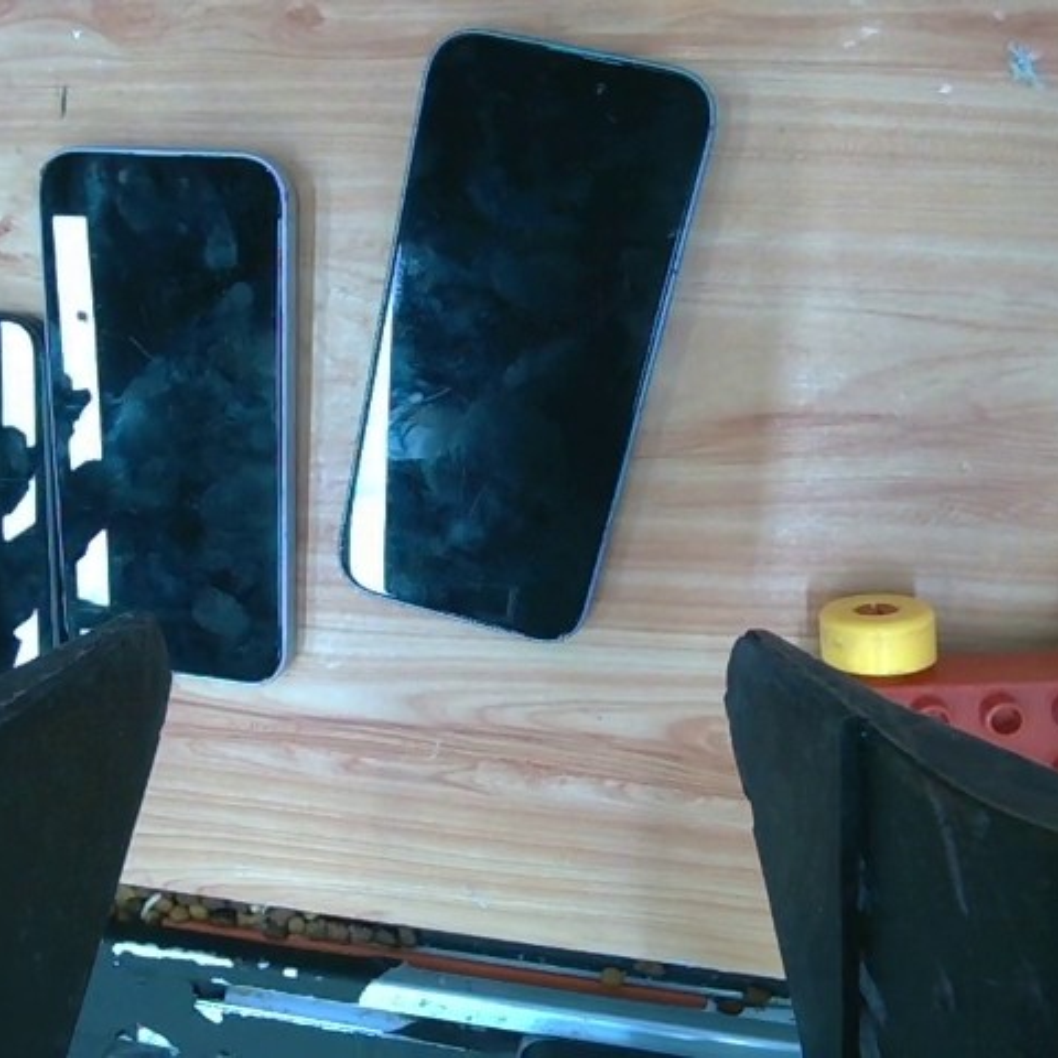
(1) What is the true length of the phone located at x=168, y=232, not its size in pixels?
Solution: Roughly 14.3 centimeters.
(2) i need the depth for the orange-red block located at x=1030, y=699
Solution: Roughly 21.9 centimeters.
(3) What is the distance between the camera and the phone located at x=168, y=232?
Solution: Roughly 24.8 centimeters.
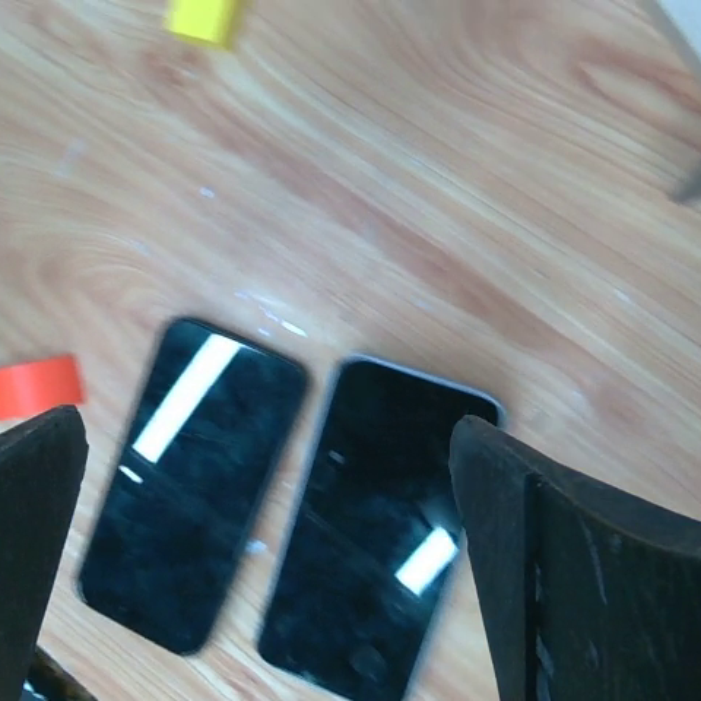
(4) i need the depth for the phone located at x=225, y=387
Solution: Roughly 27.0 centimeters.
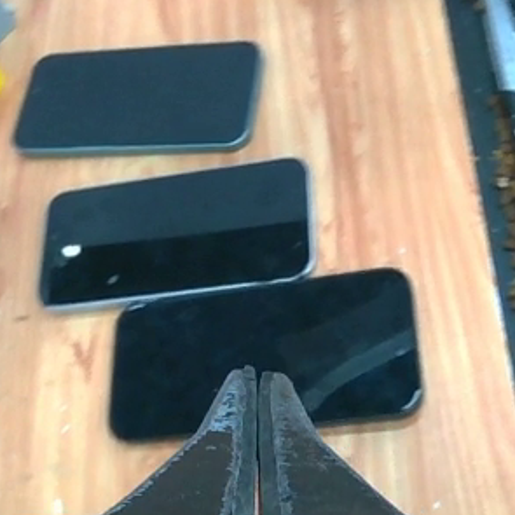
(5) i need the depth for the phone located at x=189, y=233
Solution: Roughly 38.5 centimeters.
